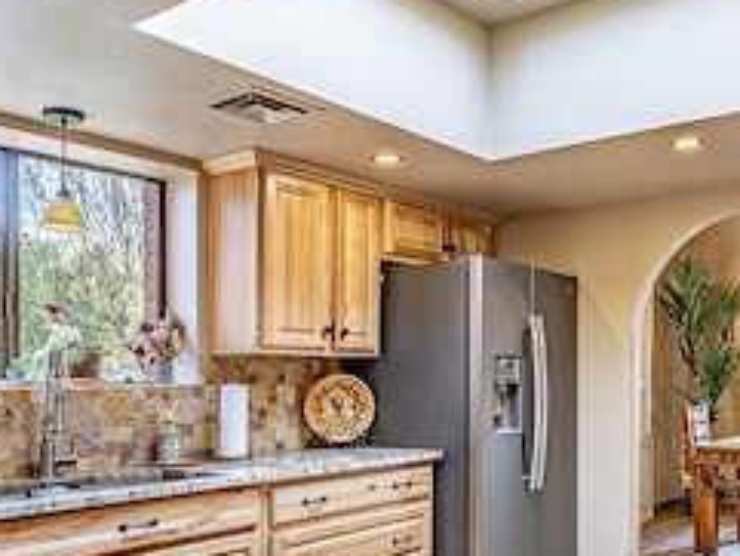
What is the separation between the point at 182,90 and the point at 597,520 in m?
2.76

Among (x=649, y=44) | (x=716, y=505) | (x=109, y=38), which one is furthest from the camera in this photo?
(x=716, y=505)

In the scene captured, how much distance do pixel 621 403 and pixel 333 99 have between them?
2188 millimetres

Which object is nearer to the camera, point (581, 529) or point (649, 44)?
point (649, 44)

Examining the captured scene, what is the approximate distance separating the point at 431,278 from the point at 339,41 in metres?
1.20

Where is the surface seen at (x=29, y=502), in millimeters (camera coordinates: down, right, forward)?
(642, -917, 2636)

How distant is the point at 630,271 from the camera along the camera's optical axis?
4.32 meters

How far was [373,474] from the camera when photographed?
3.62m

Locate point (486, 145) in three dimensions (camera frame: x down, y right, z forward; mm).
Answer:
(-523, 495, 3640)

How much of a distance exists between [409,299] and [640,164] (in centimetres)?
119

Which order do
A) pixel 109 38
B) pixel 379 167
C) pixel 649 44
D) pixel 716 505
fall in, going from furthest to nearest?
1. pixel 716 505
2. pixel 379 167
3. pixel 649 44
4. pixel 109 38

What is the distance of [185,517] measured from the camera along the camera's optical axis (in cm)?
300

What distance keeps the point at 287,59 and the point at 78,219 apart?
98 centimetres

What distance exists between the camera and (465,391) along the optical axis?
12.5 ft

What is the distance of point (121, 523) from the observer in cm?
284

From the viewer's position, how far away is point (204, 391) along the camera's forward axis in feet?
12.6

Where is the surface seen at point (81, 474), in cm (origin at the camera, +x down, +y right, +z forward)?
(73, -101, 339)

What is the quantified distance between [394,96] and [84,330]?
1501mm

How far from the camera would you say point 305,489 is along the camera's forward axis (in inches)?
132

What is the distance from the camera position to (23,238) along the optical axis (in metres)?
3.58

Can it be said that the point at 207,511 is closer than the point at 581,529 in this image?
Yes

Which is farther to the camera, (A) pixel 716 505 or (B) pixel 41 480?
(A) pixel 716 505

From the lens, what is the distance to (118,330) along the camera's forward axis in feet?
12.5
